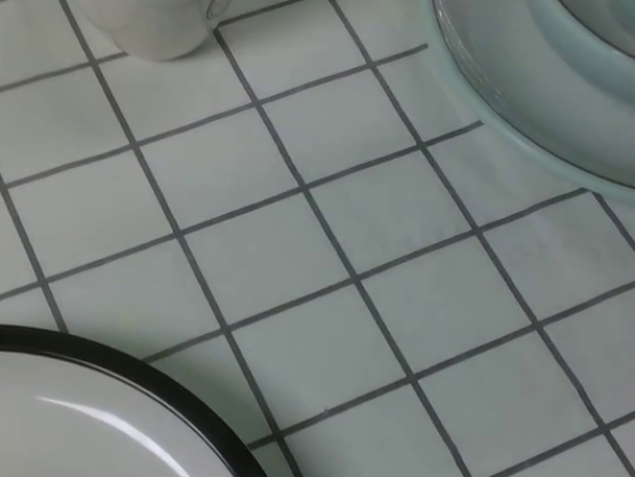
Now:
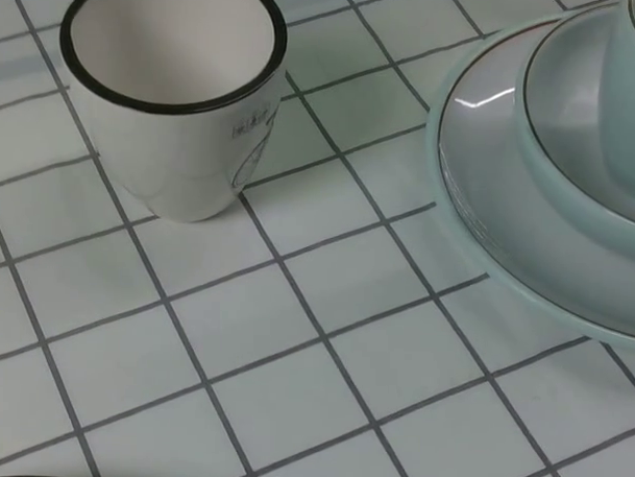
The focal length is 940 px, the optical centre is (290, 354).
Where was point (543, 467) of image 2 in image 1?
[529, 323]
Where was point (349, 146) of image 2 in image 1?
out of view
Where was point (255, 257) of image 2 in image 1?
[232, 100]
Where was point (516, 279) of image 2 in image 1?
[510, 125]
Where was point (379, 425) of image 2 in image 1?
[360, 279]
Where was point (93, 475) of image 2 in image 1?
[58, 325]
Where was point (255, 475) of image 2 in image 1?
[230, 329]
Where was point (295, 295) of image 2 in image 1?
[274, 143]
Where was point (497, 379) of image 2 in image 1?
[485, 233]
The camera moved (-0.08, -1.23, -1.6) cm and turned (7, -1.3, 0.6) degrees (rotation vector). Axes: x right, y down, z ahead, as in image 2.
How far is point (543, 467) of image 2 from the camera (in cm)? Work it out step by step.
In image 1: (529, 323)
Lens distortion: small
With the camera's turn undone = (529, 323) rotated by (-7, 1.3, -0.6) degrees = (553, 436)
Shift in y = 436 - 467 = -31 px
Pixels from centre = 436 - 354 = 82 px
Depth = (focal length * move down - pixels from centre * move ahead) / shift = (940 * (-1.23) - 82 * (-1.6)) / (-31) = (-1156.2 - (-131.2)) / (-31) = -1025 / (-31) = 33.1 cm
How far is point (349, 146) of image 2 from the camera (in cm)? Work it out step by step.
In image 1: out of view, so can't triangulate
Estimated depth ≈ 41.1 cm
